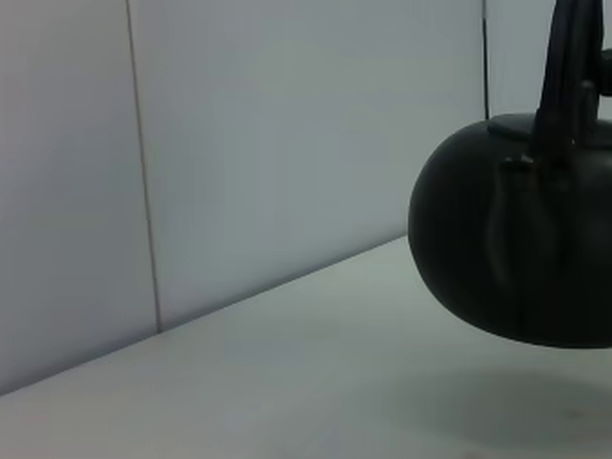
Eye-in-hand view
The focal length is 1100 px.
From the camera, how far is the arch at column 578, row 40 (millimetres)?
About 406 mm from the camera.
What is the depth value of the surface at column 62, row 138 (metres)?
Roughly 0.604 m from the viewpoint.
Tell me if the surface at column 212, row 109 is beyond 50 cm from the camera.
yes
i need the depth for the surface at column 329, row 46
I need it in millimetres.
Its depth is about 781 mm.
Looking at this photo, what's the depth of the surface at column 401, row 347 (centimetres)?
The surface at column 401, row 347 sits about 60.3 cm away.
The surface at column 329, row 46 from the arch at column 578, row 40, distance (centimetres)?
That's roughly 38.9 cm.
